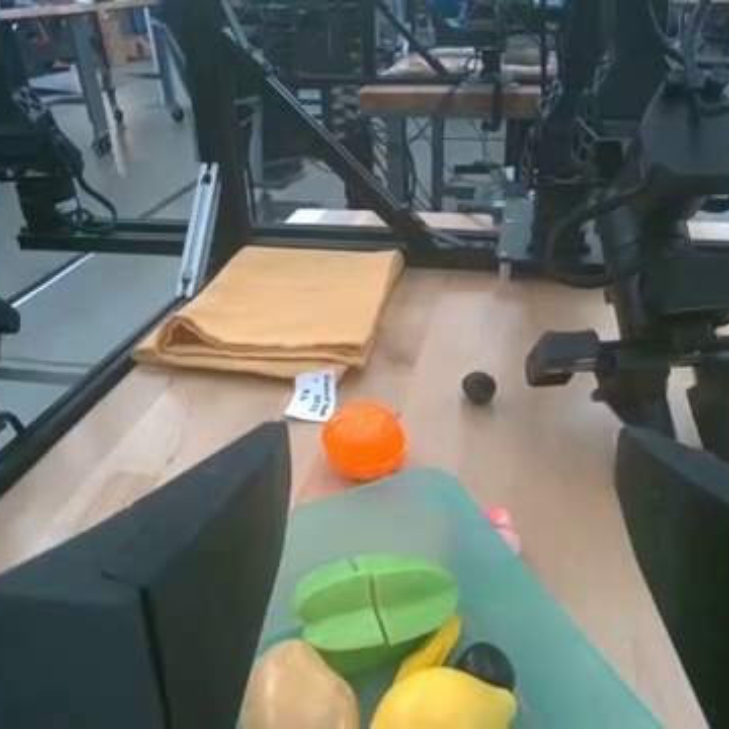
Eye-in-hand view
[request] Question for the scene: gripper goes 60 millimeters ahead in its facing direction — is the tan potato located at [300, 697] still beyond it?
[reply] Yes.
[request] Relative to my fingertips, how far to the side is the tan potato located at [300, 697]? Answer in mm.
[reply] Left by 45 millimeters.
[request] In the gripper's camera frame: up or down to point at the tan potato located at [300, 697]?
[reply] Down.
